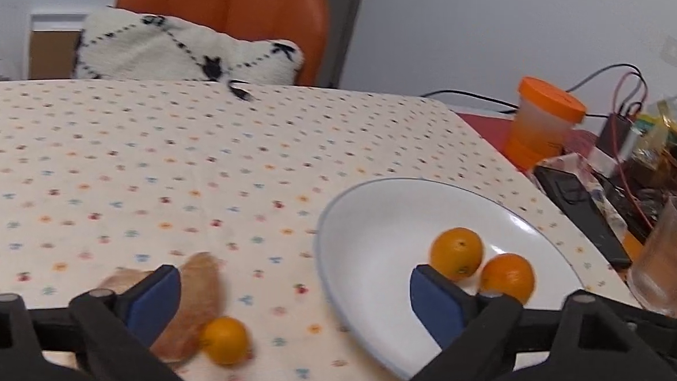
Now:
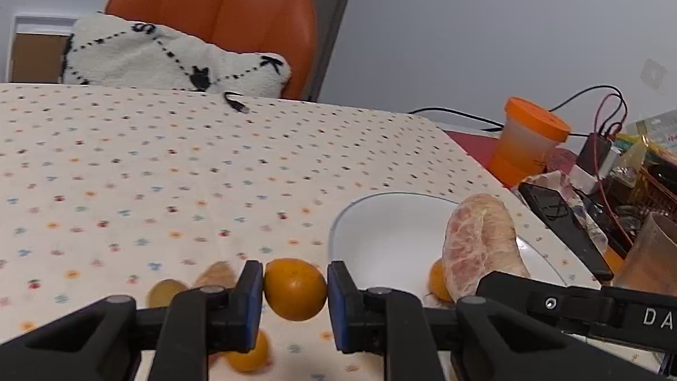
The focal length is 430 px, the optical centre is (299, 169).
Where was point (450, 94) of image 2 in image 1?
[469, 77]
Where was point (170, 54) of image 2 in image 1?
[180, 45]
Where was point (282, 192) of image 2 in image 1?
[280, 180]
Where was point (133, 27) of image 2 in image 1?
[143, 20]
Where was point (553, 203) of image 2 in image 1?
[572, 187]
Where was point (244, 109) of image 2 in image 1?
[248, 97]
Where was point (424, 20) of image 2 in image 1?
[441, 2]
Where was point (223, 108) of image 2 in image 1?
[226, 97]
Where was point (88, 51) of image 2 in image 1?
[99, 45]
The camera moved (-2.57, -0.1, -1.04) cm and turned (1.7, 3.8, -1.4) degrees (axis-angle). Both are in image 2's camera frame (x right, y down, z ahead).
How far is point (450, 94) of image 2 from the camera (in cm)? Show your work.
Same point in image 1: (469, 77)
Lens distortion: too large to triangulate
Depth ≈ 123.6 cm
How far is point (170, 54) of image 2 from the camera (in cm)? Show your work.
Same point in image 1: (180, 45)
Lens distortion: too large to triangulate
Depth ≈ 79.0 cm
